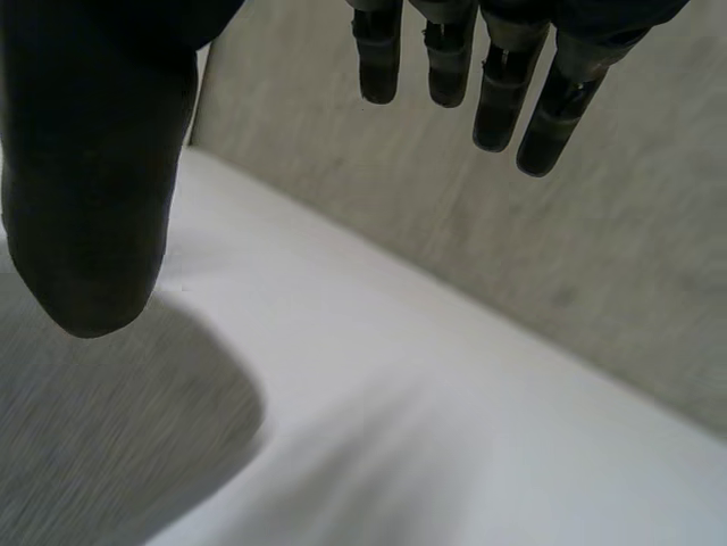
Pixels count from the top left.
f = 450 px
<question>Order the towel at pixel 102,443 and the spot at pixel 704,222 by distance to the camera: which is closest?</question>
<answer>the towel at pixel 102,443</answer>
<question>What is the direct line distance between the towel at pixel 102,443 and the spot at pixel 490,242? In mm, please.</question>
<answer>about 560 mm</answer>
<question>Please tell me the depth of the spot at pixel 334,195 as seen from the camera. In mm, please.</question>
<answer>about 832 mm</answer>
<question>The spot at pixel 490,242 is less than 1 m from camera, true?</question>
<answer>yes</answer>
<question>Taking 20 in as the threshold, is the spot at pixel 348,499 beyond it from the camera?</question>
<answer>no</answer>
